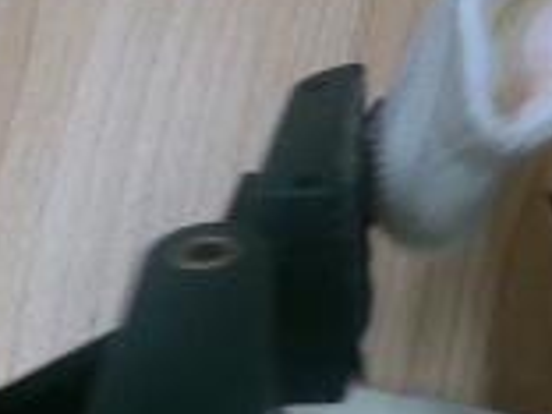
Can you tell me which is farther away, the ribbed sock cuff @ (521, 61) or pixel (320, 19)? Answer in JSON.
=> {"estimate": "pixel (320, 19)"}
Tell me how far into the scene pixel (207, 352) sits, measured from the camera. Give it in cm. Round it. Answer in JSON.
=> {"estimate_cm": 6}
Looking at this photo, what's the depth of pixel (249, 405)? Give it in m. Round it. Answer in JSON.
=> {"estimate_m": 0.06}
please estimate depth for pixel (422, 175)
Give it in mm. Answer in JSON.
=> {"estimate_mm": 92}
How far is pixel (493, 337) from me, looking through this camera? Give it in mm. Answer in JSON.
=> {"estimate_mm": 114}
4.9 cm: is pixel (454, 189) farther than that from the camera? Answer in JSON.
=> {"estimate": true}
